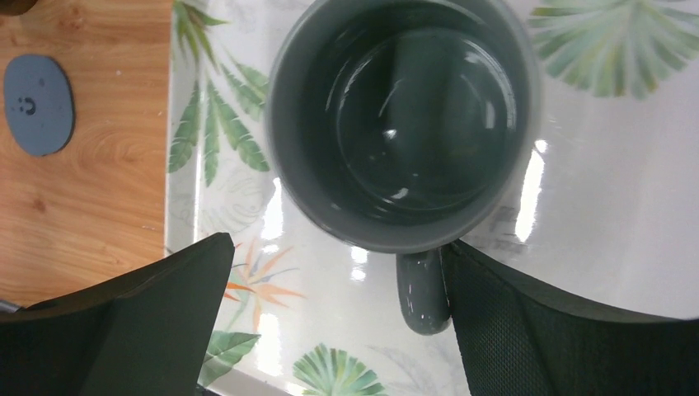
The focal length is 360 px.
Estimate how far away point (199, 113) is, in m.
0.241
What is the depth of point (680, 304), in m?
0.168
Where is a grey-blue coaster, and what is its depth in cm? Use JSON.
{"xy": [39, 115], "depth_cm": 29.7}
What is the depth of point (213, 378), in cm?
27.4
